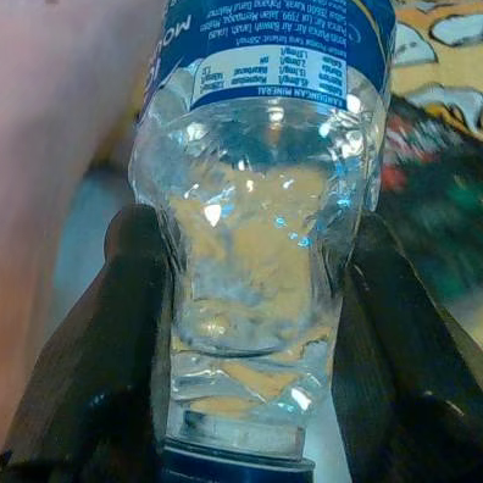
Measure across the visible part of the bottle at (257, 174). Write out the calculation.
Actual span: about 5.0 cm
Edge pixels: (130, 160), (377, 189)
Span in the image = sqrt((377 - 130)^2 + (189 - 160)^2) = 249 px
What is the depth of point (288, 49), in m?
0.094
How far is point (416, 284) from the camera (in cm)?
7.5
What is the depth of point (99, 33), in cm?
29.1
